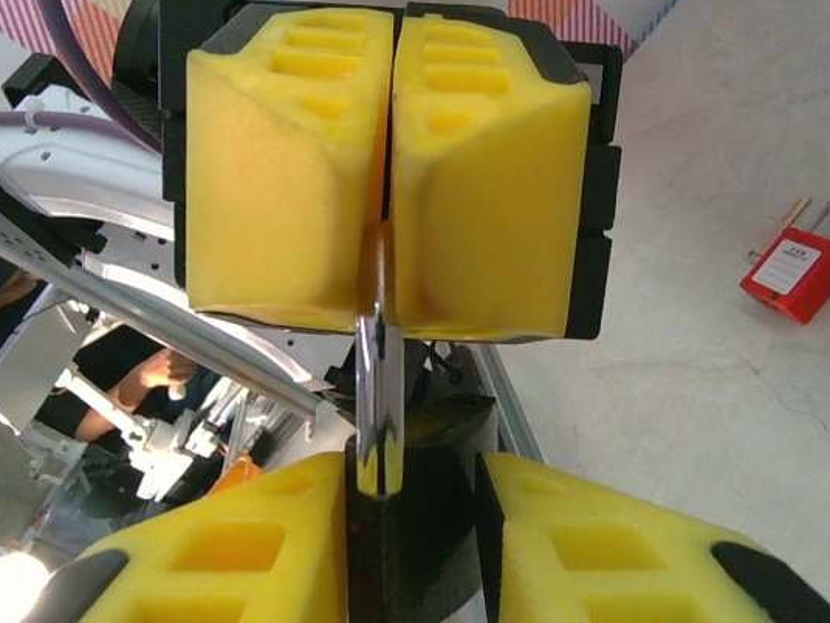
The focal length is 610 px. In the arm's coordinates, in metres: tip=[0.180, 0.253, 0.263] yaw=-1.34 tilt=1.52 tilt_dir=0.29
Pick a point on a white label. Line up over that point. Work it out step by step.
White label: at (792, 259)
Where the gripper would land: below the image
Offset right in the image ≈ 0.063 m
Offset up in the image ≈ 0.232 m
Image right, in the arm's axes = (cos(yaw), sin(yaw)) = (cos(-1.34), sin(-1.34)) = (0.229, -0.973)
Image up, in the arm's axes = (-sin(yaw), cos(yaw)) = (0.973, 0.229)
Move = offset right × image right + offset up × image up = 0.063 × (0.229, -0.973) + 0.232 × (0.973, 0.229) = (0.240, -0.008) m
Target = tip + move = (0.180, 0.253) + (0.240, -0.008) = (0.420, 0.245) m
Distance to move = √(0.240² + (-0.008)²) = 0.240 m
Lined up before moving (within 0.02 m)? 0.240 ≥ 0.02, so no
